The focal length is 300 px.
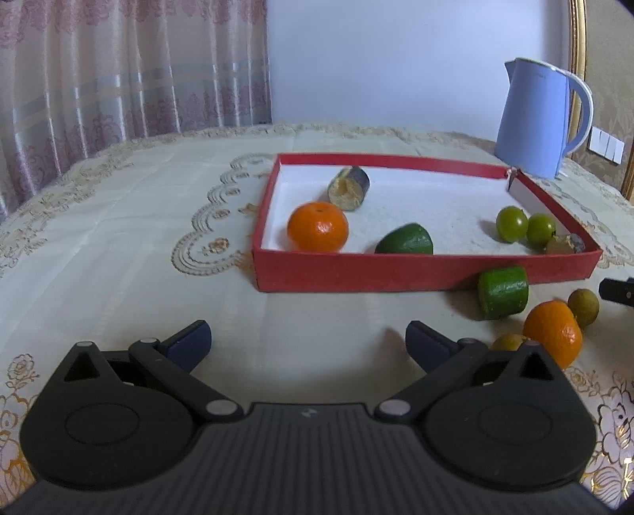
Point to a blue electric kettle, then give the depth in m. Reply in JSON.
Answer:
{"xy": [534, 118], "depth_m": 0.385}

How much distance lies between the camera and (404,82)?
95.3 cm

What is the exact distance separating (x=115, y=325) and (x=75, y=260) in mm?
114

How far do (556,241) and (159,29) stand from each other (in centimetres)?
104.6

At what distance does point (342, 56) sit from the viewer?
3.210 feet

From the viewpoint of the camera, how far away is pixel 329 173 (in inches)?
12.69

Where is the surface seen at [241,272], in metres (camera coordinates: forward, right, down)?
(0.205, -0.048, 0.015)

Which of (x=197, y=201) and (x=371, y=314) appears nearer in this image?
(x=371, y=314)

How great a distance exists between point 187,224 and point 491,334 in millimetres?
262

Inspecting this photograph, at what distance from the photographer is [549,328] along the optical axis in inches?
4.66

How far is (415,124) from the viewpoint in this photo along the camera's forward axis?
3.396 feet

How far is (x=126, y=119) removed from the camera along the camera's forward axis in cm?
68.0

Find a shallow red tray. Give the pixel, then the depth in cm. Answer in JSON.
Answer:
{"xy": [428, 273], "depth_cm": 17.4}

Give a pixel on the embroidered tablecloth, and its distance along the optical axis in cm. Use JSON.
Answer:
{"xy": [118, 237], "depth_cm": 24.1}

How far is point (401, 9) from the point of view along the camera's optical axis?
0.780 m

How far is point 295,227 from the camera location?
0.657 ft

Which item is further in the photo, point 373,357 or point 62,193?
point 62,193

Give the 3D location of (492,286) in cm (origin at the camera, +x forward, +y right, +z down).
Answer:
(15.3, 11.0, 2.1)

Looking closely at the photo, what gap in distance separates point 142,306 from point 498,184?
0.411 meters

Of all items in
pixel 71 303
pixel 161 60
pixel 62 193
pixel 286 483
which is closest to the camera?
pixel 286 483
